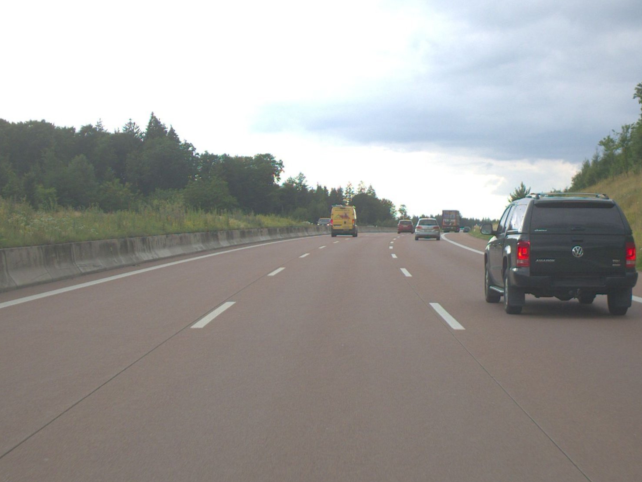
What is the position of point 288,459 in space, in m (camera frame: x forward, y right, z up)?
(9.38, -0.20, -1.36)

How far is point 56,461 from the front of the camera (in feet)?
30.0

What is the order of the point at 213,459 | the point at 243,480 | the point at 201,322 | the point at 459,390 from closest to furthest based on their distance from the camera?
the point at 243,480 → the point at 213,459 → the point at 459,390 → the point at 201,322

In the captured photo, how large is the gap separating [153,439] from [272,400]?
225 cm

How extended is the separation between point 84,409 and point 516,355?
607 centimetres

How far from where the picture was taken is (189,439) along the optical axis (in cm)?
1006

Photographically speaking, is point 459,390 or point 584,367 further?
point 584,367

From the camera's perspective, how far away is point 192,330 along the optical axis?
63.7 feet

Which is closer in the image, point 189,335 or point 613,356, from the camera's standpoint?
point 613,356

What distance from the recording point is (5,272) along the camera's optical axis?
2870 centimetres

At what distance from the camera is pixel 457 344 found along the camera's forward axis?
17444mm

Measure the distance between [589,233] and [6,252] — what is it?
42.4ft

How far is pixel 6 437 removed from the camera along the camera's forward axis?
10.0 metres

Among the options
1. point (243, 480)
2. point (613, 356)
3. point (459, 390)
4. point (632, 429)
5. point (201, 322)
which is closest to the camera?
point (243, 480)

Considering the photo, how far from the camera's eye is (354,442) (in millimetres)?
9974

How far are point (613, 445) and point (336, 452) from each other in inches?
74.9

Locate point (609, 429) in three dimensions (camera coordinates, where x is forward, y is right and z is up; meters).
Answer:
(10.57, 2.04, -1.33)

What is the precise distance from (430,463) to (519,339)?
9.43m

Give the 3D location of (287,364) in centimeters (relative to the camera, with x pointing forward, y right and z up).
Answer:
(1509, -34, -123)

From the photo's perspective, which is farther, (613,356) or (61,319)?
(61,319)

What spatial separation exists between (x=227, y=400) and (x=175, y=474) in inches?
139

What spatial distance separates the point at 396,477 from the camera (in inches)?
340

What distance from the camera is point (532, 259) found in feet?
67.1
